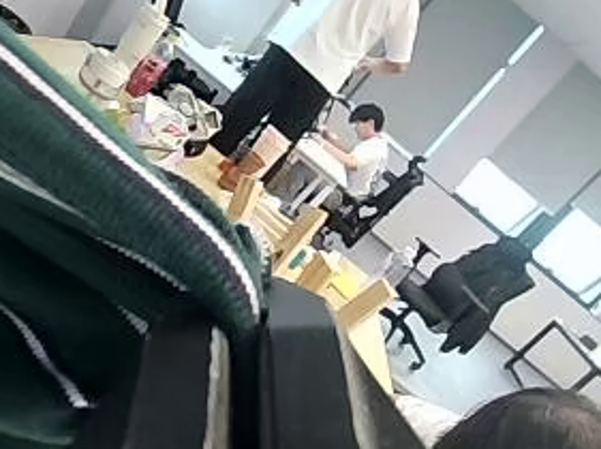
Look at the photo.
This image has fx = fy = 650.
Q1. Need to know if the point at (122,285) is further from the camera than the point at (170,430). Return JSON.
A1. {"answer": true}

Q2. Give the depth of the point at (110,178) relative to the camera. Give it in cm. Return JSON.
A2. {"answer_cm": 7.6}

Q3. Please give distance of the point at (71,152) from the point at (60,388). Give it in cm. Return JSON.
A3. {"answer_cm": 3.5}

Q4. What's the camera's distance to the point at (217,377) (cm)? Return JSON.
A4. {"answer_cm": 6.8}

